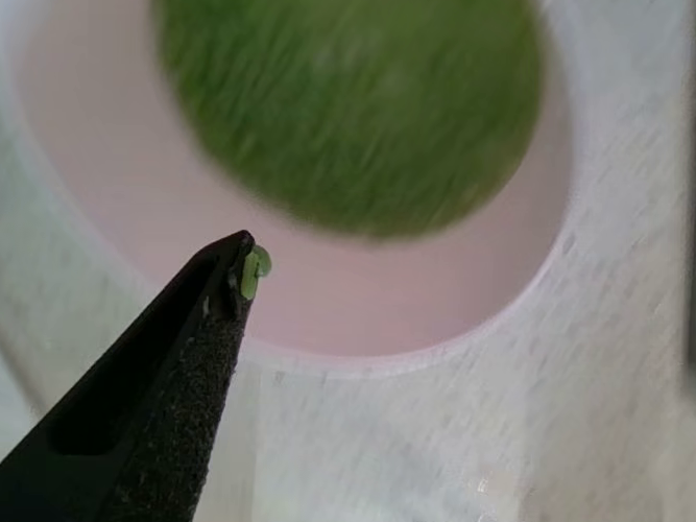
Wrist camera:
Operator: is the point at (34, 387) more distant from the lens than the point at (408, 507)
a) Yes
b) No
Robot: a)
Operator: Estimate how far from the lens the point at (442, 395) is.
a) 491 mm
b) 52 mm
c) 233 mm
d) 110 mm
Robot: c)
Operator: If you measured from the camera, would the point at (314, 487) or the point at (150, 246) be closer?
a) the point at (150, 246)
b) the point at (314, 487)
Robot: a)
Operator: I want to know how far the point at (418, 419) is from the camera.
a) 241 mm
b) 122 mm
Robot: a)
Operator: Can you tell how far the point at (585, 343) is from the camera?
a) 99 mm
b) 423 mm
c) 205 mm
d) 874 mm
Robot: c)
